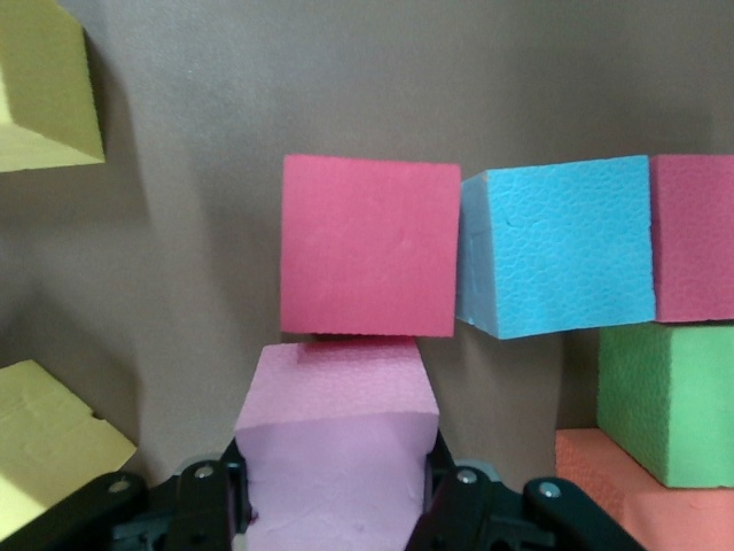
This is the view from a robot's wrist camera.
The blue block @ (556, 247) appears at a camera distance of one hundred fifty-two millimetres.
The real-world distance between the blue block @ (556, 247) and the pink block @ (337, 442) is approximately ninety-six millimetres.
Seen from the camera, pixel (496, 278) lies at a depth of one hundred forty-nine millimetres.
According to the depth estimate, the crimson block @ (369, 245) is one hundred forty-six millimetres from the camera.
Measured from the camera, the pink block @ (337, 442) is one hundred twenty-four millimetres away.
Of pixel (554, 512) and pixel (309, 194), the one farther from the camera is pixel (309, 194).
